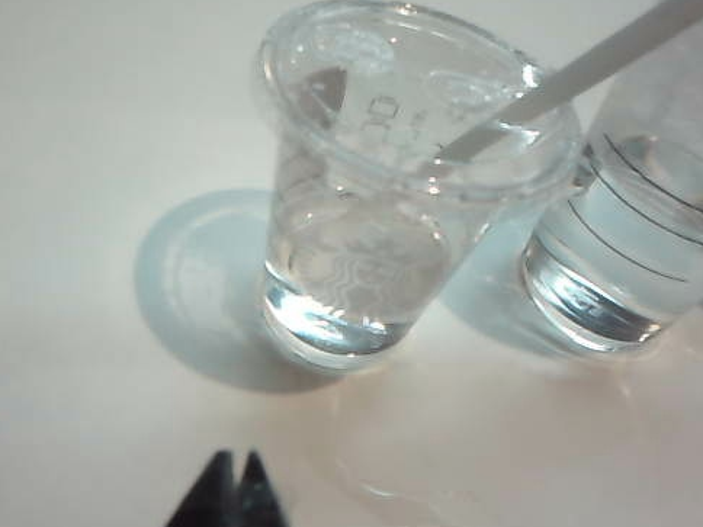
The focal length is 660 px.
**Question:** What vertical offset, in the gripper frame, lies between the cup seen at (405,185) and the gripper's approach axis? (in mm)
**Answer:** 6 up

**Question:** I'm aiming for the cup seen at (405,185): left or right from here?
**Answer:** right

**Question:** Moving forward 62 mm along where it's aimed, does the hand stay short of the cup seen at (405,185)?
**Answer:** Yes.

